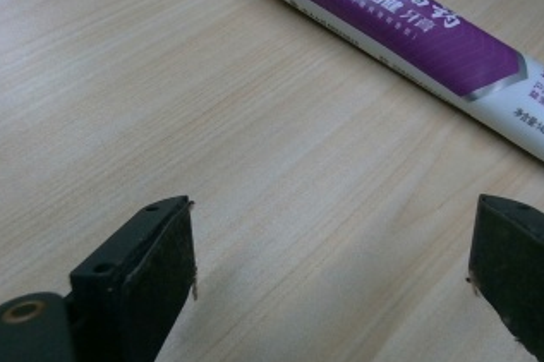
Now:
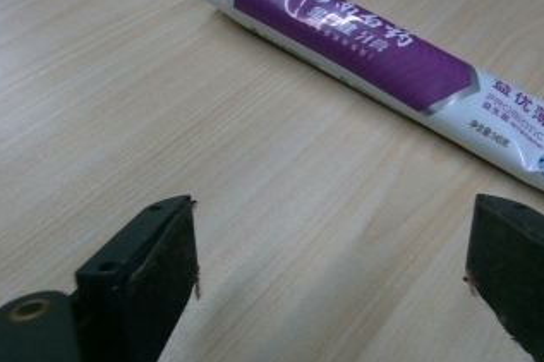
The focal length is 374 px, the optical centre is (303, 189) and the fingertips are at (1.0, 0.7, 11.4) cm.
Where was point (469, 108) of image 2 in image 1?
[515, 96]
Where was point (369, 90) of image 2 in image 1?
[410, 72]
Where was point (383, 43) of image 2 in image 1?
[429, 23]
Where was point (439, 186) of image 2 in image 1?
[477, 175]
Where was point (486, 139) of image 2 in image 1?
[530, 129]
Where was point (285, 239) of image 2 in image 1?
[314, 219]
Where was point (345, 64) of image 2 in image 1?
[387, 43]
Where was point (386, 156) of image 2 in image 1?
[424, 141]
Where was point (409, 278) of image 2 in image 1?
[442, 265]
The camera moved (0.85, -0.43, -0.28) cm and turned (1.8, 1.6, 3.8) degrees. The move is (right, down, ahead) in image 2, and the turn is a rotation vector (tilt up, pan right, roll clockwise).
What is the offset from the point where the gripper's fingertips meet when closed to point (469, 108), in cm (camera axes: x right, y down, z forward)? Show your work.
Same point in image 1: (515, 96)
Lens distortion: small
With the camera's turn undone = (515, 96) rotated by (-1.8, -1.6, -3.8) degrees = (494, 97)
Shift in x = 494 - 469 = 25 px
Pixels from centre = 494 - 303 = 191 px
Depth = (focal length * move right - pixels from centre * move ahead) / shift = (374 * 0.85 - 191 * (-0.28)) / 25 = (317.9 - (-53.48)) / 25 = 371.38 / 25 = 14.9 cm
Right of the camera = (x - centre x) * depth / focal length = (469 - 303) * 14.9 / 374 = 6.6 cm
Down from the camera = (y - centre y) * depth / focal length = (108 - 189) * 14.9 / 374 = -3.2 cm
From the fingertips = (right, down, depth) - fingertips = (6.6, -3.2, 14.9) - (1.0, 0.7, 11.4) = (5.6, -3.9, 3.5) cm
If I closed now, would that point be between the fingertips? no
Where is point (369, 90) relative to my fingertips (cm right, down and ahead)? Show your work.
Same point in image 1: (410, 72)
Lens distortion: small
With the camera's turn undone = (410, 72) rotated by (-1.8, -1.6, -3.8) degrees = (390, 79)
Shift in x = 390 - 369 = 21 px
Pixels from centre = 390 - 303 = 87 px
Depth = (focal length * move right - pixels from centre * move ahead) / shift = (374 * 0.85 - 87 * (-0.28)) / 21 = (317.9 - (-24.36)) / 21 = 342.26 / 21 = 16.3 cm
Right of the camera = (x - centre x) * depth / focal length = (369 - 303) * 16.3 / 374 = 2.9 cm
Down from the camera = (y - centre y) * depth / focal length = (90 - 189) * 16.3 / 374 = -4.3 cm
From the fingertips = (right, down, depth) - fingertips = (2.9, -4.3, 16.3) - (1.0, 0.7, 11.4) = (1.9, -5.0, 4.9) cm
If I closed now, would that point be between the fingertips? no
